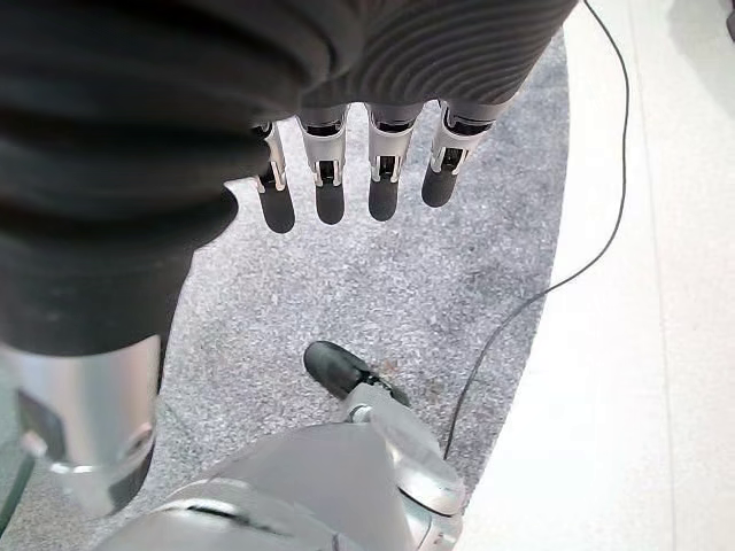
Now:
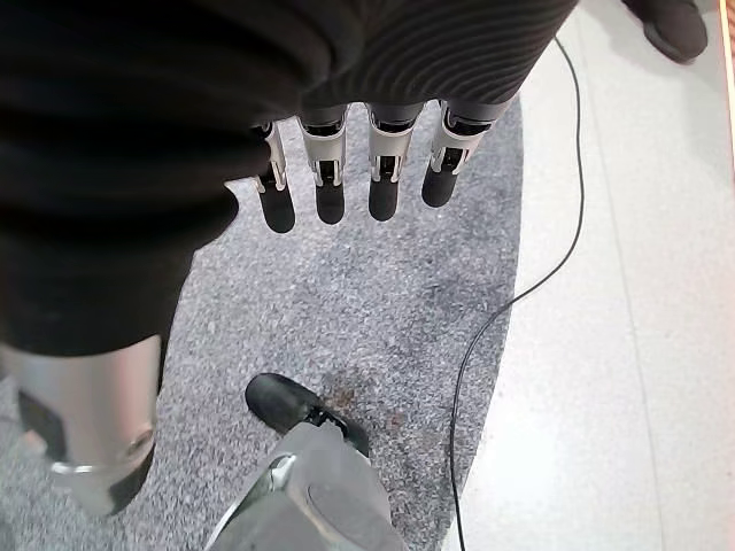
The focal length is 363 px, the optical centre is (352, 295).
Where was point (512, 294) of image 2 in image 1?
[549, 283]
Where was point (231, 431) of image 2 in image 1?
[291, 388]
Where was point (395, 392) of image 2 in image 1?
[434, 364]
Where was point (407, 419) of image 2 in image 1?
[444, 389]
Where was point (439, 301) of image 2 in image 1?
[478, 286]
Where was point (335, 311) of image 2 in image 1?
[383, 290]
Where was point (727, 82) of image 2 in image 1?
out of view
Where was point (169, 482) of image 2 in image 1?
[239, 427]
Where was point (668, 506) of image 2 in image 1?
[681, 482]
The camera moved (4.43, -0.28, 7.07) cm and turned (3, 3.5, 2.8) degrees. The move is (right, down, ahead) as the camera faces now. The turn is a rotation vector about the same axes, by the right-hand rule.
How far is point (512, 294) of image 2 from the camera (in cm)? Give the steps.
In image 1: (549, 283)
Lens distortion: small
Without the rotation = (549, 283) rotated by (-3, -3.5, -2.8) degrees = (521, 293)
Parallax in x = 521 − 512 = 9 px, too small to triangulate
Estimated depth ≈ 64.0 cm
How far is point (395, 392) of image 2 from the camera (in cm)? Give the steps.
In image 1: (434, 364)
Lens distortion: small
Without the rotation = (434, 364) rotated by (-3, -3.5, -2.8) degrees = (415, 379)
Parallax in x = 415 − 395 = 20 px
Pixels from centre = 415 − 352 = 63 px
Depth = (focal length × move right − pixels from centre × move ahead) / parallax = (363 × 4.43 − 63 × 7.07) / 20 = (1608.09 − 445.41) / 20 = 1162.68 / 20 = 58.1 cm
